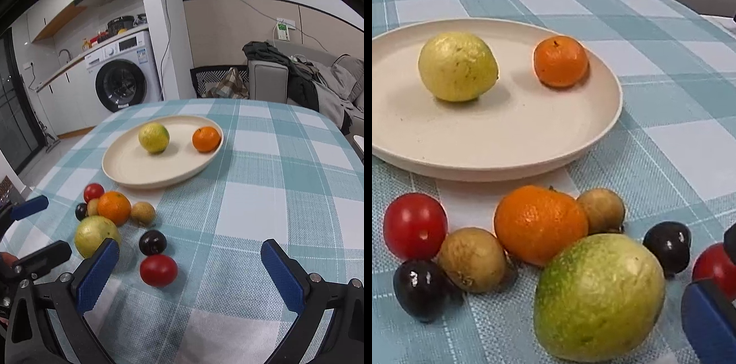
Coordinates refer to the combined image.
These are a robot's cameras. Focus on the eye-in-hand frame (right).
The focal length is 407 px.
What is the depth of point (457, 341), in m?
0.153
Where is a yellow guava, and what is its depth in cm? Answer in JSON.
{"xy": [457, 66], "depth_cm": 24.5}
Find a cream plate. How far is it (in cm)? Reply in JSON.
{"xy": [391, 130], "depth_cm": 24.8}
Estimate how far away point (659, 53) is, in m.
0.387
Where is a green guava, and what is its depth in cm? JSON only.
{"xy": [599, 298], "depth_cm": 12.5}
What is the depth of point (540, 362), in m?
0.149
